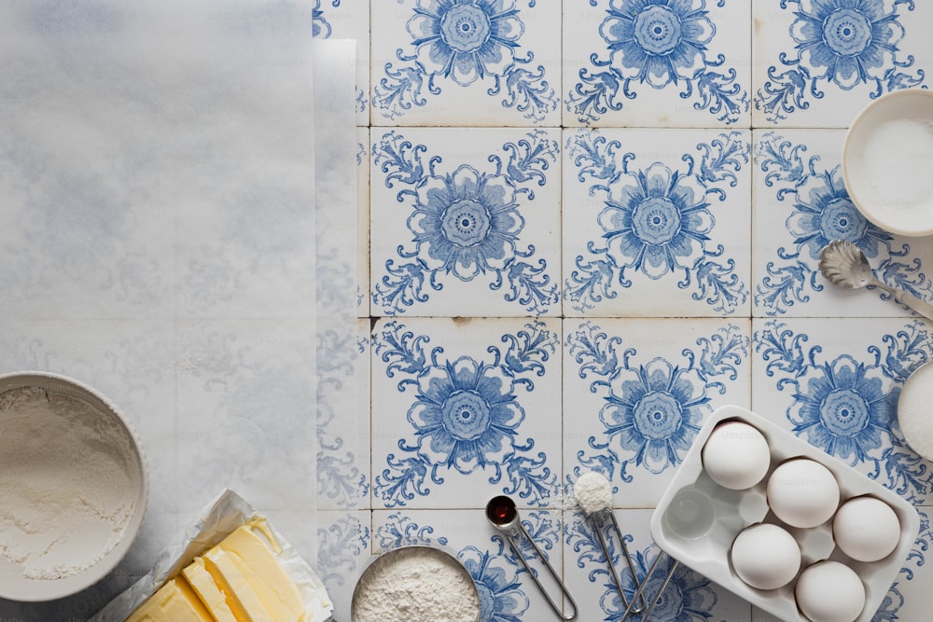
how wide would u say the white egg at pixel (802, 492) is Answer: about 4.3 centimetres
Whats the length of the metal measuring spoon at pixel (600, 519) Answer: about 10.1 centimetres
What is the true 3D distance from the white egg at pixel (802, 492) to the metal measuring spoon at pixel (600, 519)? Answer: about 13.3 centimetres
